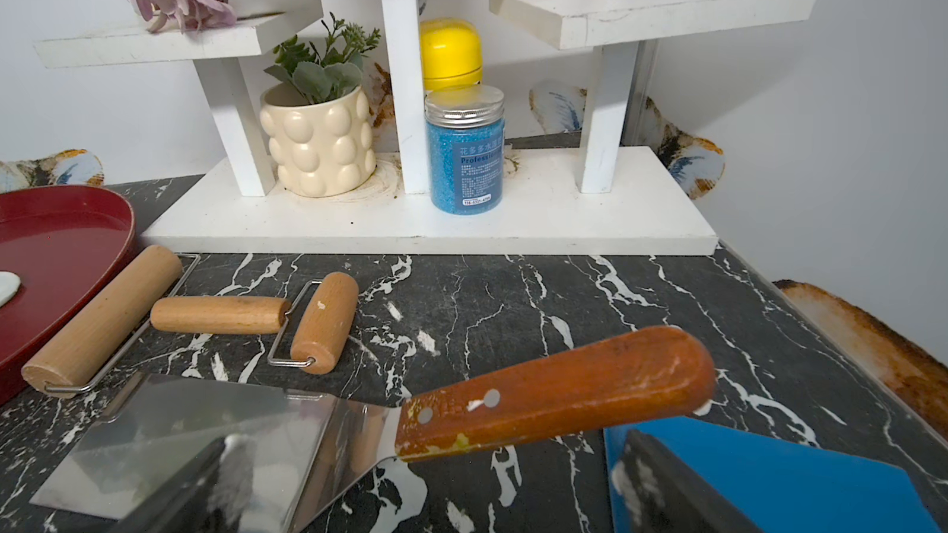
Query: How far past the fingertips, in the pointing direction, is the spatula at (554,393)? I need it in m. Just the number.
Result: 0.032
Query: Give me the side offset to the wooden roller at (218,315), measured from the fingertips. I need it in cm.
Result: left 14.0
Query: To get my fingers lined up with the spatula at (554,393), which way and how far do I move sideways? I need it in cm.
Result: right 3.9
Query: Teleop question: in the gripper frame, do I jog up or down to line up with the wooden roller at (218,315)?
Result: down
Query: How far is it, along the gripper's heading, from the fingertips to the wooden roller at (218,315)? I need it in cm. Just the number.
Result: 14.1
